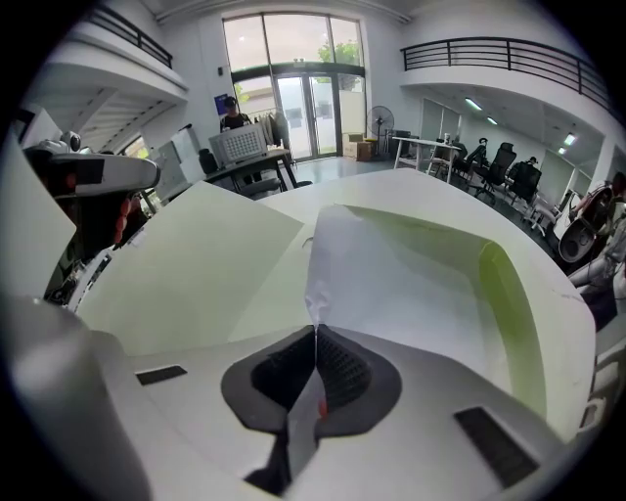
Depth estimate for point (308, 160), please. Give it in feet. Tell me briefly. The z-distance from the camera to point (308, 160) is 14.6 feet.
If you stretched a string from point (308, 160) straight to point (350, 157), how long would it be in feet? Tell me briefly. In the real scene, point (308, 160) and point (350, 157) are separated by 4.5 feet, point to point.
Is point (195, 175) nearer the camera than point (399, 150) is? no
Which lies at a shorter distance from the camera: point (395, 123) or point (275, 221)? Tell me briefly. Comparing point (395, 123) and point (275, 221), the smaller distance from the camera belongs to point (275, 221).
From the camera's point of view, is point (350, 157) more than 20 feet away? no
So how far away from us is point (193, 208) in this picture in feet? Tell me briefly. Point (193, 208) has a depth from the camera of 0.7 feet.
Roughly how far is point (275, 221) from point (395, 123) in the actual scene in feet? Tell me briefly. In the real scene, point (275, 221) and point (395, 123) are separated by 21.4 feet, point to point.
